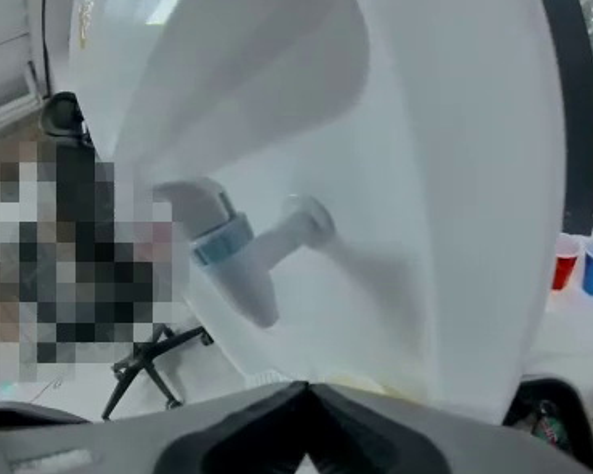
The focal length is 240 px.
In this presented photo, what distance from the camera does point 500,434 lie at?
0.137 ft

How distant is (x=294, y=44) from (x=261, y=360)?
11.67 inches

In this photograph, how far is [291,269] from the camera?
145 mm

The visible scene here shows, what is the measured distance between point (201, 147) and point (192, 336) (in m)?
1.27

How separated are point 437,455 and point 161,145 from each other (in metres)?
0.21

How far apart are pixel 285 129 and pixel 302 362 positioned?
195mm

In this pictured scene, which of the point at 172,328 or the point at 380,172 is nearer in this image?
the point at 380,172

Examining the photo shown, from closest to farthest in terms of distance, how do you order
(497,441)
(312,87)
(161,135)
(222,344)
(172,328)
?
1. (497,441)
2. (312,87)
3. (161,135)
4. (222,344)
5. (172,328)

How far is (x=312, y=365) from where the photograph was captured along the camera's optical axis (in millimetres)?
196

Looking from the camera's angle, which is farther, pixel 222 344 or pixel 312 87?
pixel 222 344

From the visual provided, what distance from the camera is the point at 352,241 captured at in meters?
0.10

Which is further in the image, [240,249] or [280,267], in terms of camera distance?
[280,267]

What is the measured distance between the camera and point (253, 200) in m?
0.13

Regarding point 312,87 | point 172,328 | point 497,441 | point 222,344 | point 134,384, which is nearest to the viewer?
point 497,441

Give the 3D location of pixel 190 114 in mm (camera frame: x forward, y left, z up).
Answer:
(125, 59, 69)

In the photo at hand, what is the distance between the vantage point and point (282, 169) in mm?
109

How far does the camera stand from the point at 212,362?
3.328 feet

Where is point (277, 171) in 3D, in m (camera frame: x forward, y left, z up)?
(0.112, 0.009, 0.031)

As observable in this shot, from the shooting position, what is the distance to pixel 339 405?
7.4cm

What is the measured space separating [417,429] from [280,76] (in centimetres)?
12.5

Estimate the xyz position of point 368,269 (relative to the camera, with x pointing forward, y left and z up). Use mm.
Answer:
(106, -33, -14)

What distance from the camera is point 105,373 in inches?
47.92
